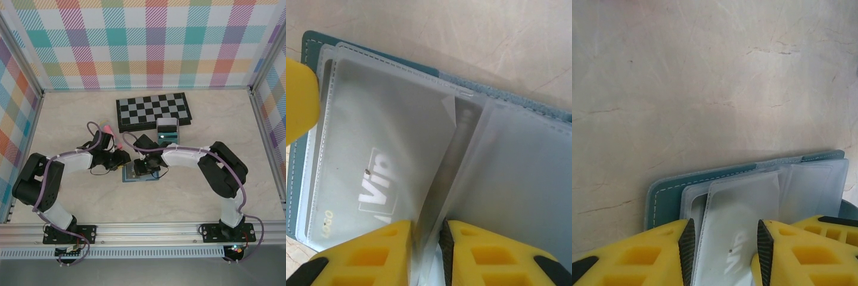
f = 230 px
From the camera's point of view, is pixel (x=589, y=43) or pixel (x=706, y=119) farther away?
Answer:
Pixel (x=706, y=119) is the farther one.
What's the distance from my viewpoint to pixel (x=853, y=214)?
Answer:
That's 17.6 centimeters.
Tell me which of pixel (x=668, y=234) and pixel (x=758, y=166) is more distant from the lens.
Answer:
It's pixel (x=758, y=166).
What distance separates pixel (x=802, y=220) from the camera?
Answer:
15.8 centimeters from the camera.
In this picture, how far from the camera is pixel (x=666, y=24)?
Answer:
8.0 centimeters from the camera.
